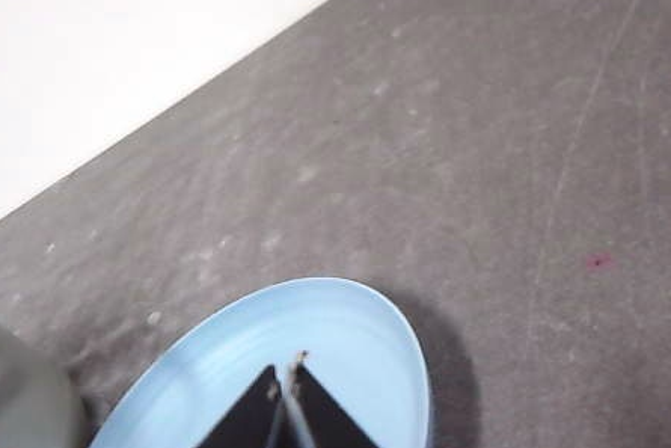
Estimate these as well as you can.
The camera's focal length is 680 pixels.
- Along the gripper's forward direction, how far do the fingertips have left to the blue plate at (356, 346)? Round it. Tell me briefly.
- Approximately 6 inches.
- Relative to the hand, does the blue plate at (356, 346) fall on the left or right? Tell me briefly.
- Confirmed: right.
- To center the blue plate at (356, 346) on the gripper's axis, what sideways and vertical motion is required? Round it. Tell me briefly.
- The gripper should go 1 inch right and 3 inches down.
